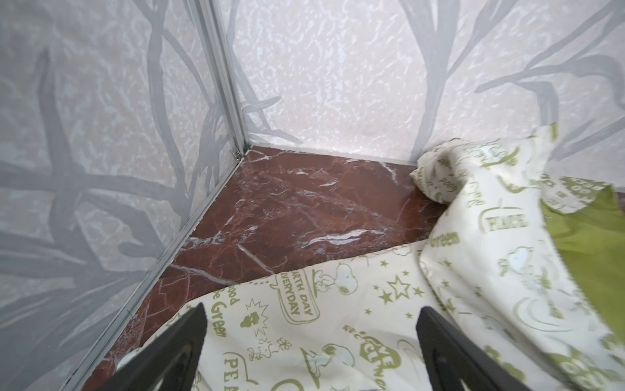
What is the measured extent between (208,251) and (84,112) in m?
0.201

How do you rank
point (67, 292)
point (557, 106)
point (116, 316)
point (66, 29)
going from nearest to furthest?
1. point (66, 29)
2. point (67, 292)
3. point (116, 316)
4. point (557, 106)

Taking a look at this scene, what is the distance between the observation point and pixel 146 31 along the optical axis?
0.291 metres

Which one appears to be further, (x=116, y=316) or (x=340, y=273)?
(x=116, y=316)

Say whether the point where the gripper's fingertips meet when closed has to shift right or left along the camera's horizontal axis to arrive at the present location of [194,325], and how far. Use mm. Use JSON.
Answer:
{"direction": "left", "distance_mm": 43}

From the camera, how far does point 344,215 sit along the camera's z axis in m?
0.349

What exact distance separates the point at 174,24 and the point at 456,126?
1.626 feet

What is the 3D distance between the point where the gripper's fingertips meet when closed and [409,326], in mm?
184

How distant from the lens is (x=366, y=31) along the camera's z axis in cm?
34.7

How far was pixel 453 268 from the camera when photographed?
0.217 meters

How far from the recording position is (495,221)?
200 mm

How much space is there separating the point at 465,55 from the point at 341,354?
1.377 ft

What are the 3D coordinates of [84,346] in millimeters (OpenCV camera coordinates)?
(-276, 172, 266)

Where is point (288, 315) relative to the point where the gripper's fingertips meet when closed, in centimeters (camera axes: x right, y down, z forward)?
(-2.1, 5.8, 11.8)

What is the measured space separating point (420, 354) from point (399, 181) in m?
0.264

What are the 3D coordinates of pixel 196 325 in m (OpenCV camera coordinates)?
(-0.044, 0.046, 0.083)

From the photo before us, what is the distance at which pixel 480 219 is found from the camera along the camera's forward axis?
19.9cm

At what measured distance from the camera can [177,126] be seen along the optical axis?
1.180 ft

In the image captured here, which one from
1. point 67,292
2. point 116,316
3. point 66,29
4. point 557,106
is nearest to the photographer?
point 66,29

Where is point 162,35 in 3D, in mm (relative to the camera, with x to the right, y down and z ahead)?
(-212, -211, 312)

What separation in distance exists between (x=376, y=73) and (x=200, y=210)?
0.403 meters

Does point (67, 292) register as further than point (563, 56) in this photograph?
No

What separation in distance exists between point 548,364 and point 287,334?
211 mm

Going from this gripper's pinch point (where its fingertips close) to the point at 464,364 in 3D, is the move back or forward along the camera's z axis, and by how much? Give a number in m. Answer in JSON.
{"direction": "back", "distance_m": 0.022}

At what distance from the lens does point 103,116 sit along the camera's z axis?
256 millimetres

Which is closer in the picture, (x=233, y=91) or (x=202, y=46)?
(x=202, y=46)

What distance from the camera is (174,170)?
1.196ft
